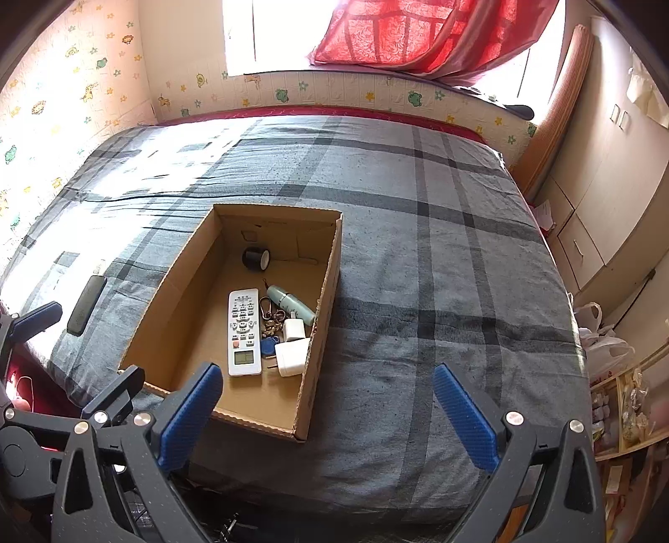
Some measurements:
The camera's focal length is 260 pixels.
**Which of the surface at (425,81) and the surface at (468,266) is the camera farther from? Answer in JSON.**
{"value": "surface at (425,81)"}

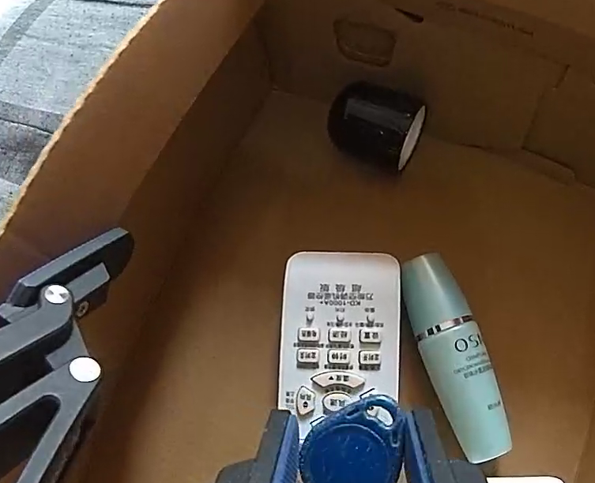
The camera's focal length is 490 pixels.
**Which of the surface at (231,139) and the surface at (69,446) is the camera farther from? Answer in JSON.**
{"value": "surface at (231,139)"}

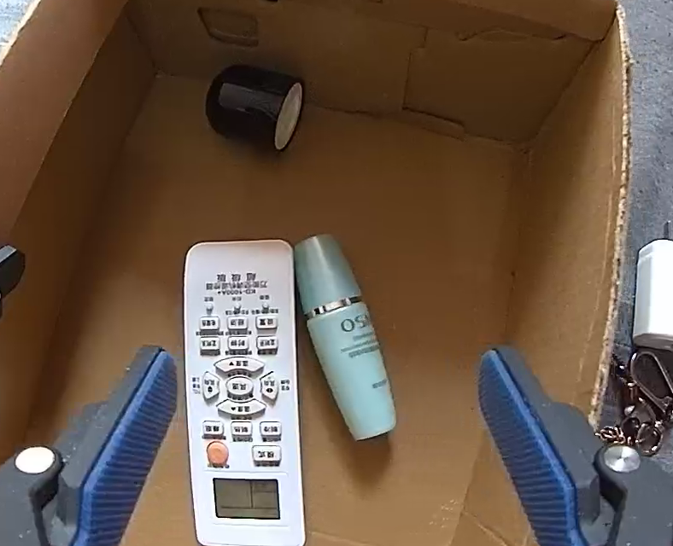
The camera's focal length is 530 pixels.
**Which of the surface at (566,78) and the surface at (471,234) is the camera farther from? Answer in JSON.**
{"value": "surface at (471,234)"}

